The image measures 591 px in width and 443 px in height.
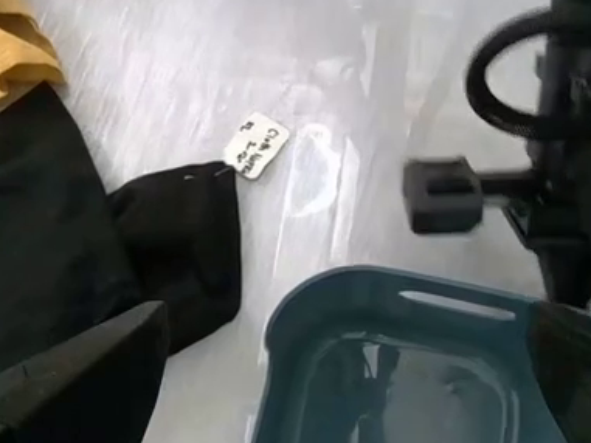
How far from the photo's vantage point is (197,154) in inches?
15.25

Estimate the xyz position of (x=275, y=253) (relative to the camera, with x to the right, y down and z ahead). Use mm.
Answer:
(-14, 23, 365)

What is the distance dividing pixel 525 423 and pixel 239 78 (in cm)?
32.4

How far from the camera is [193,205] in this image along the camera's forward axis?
358 mm

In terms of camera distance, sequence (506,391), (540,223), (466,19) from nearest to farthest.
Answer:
(540,223) → (506,391) → (466,19)

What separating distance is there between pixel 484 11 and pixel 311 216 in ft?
0.745

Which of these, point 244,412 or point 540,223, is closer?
point 540,223

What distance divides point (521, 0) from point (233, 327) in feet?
1.157

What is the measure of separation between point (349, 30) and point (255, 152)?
13.1 cm

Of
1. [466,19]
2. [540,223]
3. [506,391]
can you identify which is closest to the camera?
[540,223]

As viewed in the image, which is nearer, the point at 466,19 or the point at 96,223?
the point at 96,223

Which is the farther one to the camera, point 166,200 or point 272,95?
point 272,95

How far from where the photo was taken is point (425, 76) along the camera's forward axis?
40.0 cm

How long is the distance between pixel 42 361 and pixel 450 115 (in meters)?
0.368

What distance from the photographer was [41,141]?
37.3 cm

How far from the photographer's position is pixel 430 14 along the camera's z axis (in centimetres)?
41.6

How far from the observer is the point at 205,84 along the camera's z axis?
15.89 inches

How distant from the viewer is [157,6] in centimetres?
42.5

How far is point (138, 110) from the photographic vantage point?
15.70 inches

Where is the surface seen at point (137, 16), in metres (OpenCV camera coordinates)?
(-0.130, -0.169, 0.423)

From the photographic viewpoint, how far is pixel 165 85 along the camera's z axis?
0.404m

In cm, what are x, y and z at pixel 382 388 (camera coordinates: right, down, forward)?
(5.8, 11.1, 32.8)

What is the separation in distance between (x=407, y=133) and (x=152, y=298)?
0.222 metres
